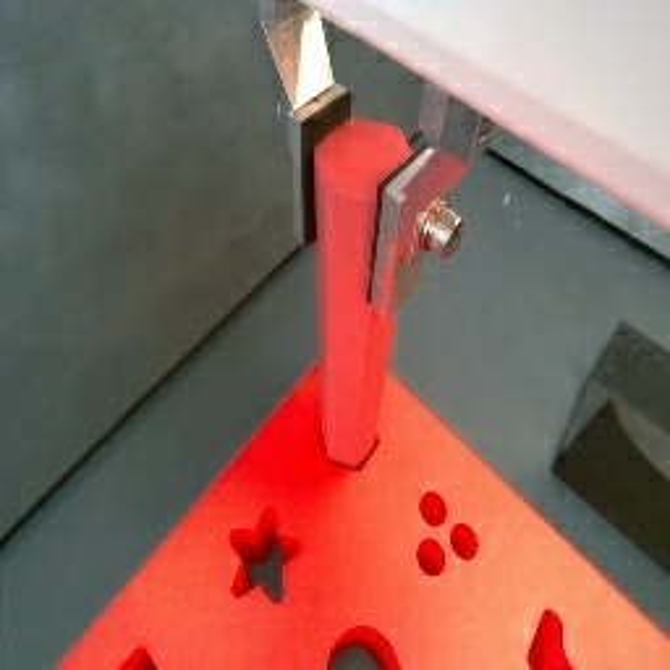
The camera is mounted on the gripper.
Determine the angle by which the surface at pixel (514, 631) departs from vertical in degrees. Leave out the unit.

87

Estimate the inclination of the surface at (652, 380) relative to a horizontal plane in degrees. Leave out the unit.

51

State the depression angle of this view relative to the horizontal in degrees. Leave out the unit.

52

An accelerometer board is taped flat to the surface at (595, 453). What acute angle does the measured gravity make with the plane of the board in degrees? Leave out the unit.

1

